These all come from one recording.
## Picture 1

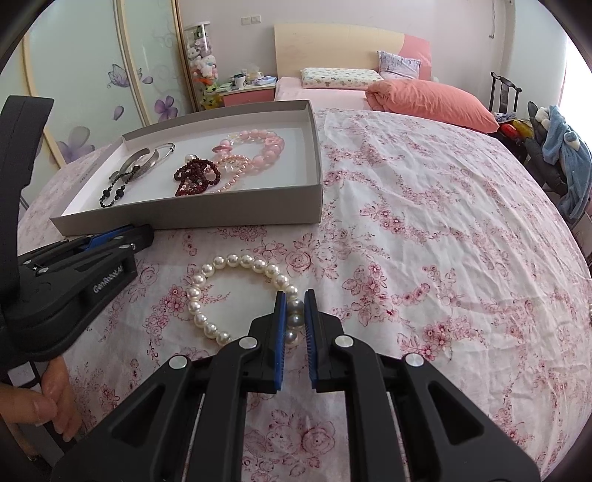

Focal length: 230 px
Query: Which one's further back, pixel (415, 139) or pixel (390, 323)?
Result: Pixel (415, 139).
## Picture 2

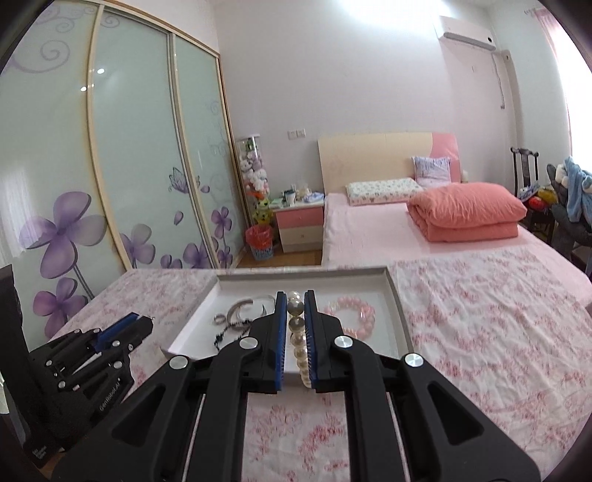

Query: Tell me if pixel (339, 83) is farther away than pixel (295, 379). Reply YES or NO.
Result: YES.
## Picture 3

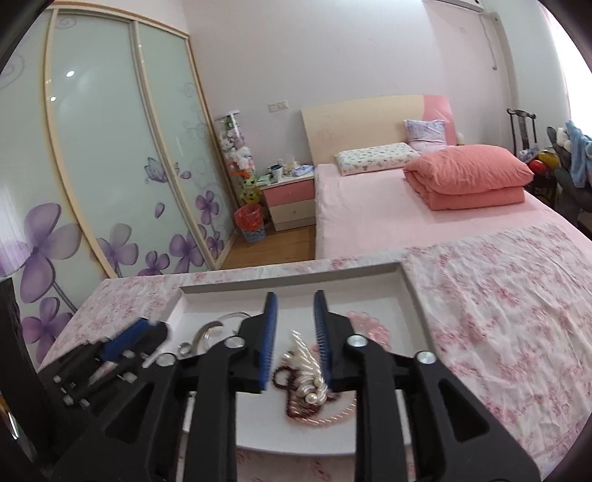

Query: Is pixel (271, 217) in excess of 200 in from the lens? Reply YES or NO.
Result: NO.
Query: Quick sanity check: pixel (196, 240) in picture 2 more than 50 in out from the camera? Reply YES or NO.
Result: YES.
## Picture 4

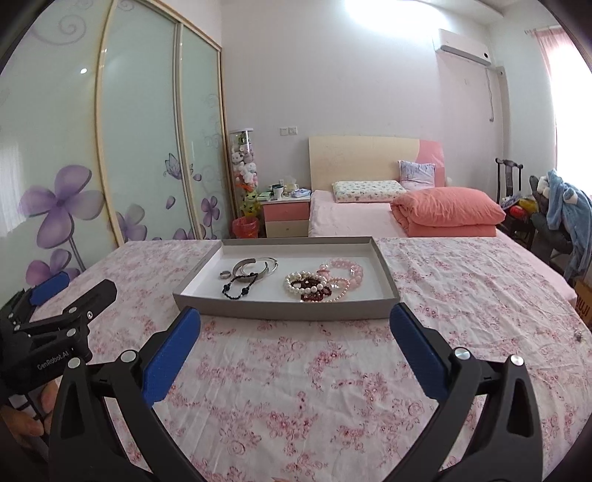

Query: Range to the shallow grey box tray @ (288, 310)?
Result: 11.2 in.
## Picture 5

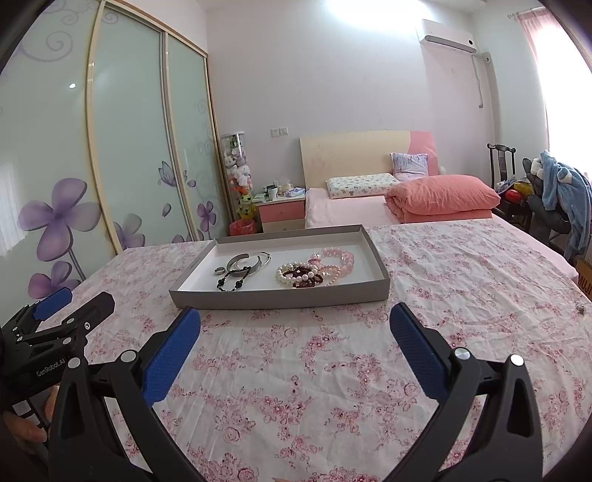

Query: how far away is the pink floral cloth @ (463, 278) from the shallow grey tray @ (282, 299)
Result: 11.2 in.
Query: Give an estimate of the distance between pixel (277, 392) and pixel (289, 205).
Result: 79.1 in.
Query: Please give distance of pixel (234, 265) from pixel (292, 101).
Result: 86.8 in.
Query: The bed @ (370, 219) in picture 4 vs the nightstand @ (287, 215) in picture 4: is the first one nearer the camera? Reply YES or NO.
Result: YES.
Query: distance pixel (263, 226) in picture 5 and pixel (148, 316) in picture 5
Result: 77.2 in.
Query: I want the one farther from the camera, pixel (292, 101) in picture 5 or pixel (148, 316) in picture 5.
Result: Pixel (292, 101) in picture 5.
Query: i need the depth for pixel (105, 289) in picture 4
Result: 4.8 in.
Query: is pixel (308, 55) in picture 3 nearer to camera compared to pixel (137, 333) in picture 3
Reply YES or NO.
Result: NO.
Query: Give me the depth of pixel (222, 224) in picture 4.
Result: 88.1 in.
